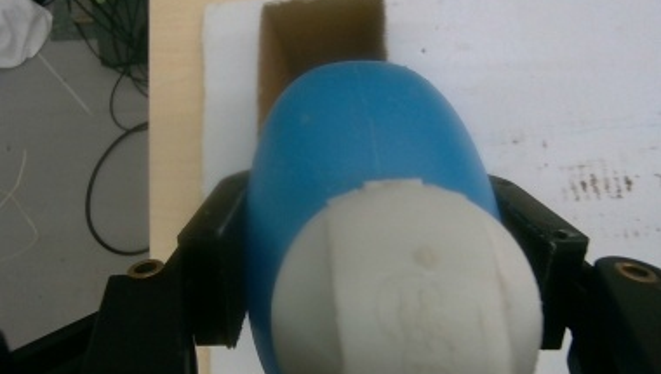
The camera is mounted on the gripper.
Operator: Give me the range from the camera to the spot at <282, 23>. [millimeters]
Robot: 326 millimeters.
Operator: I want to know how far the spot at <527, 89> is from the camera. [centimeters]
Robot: 43.0 centimeters.
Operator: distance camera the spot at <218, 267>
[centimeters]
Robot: 7.4 centimeters.
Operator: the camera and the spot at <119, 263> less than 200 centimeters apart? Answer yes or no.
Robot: Yes.
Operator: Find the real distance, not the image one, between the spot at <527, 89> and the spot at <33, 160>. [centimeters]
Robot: 151.9 centimeters.
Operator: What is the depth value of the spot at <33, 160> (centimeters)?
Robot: 128.9 centimeters.
